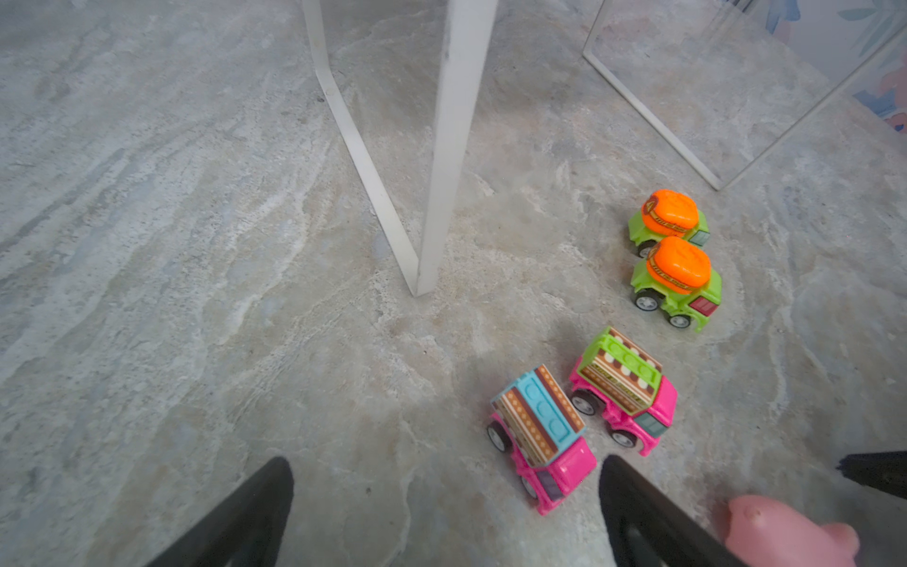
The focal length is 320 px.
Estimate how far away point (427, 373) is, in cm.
16.0
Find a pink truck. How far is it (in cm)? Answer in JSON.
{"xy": [619, 379], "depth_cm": 13.9}
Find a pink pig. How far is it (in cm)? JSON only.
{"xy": [776, 538], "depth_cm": 13.2}
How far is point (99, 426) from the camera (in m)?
0.127
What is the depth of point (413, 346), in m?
0.165
